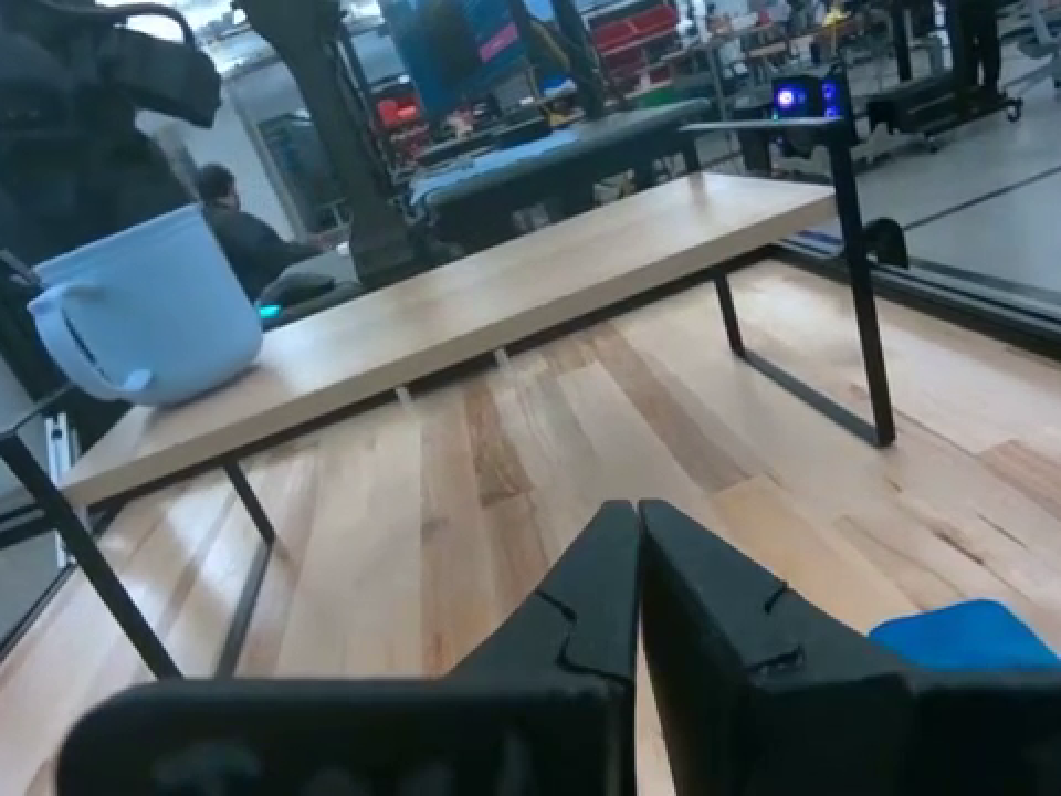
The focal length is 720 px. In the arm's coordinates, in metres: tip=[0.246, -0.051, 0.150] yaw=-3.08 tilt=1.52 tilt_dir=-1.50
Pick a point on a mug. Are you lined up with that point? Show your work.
Mug: at (153, 306)
Where the gripper would land if it went straight down: below the image
Offset right in the image ≈ -0.211 m
Offset up in the image ≈ 0.240 m
Image right, in the arm's axes = (cos(yaw), sin(yaw)) = (cos(-3.08), sin(-3.08)) = (-0.998, -0.062)
Image up, in the arm's axes = (-sin(yaw), cos(yaw)) = (0.062, -0.998)
Move = offset right × image right + offset up × image up = -0.211 × (-0.998, -0.062) + 0.240 × (0.062, -0.998) = (0.225, -0.226) m
New position = tip + move = (0.246, -0.051) + (0.225, -0.226) = (0.471, -0.277) m
Distance to move = √(0.225² + (-0.226)²) = 0.319 m
Lined up (within 0.02 m)? 0.319 ≥ 0.02, so no
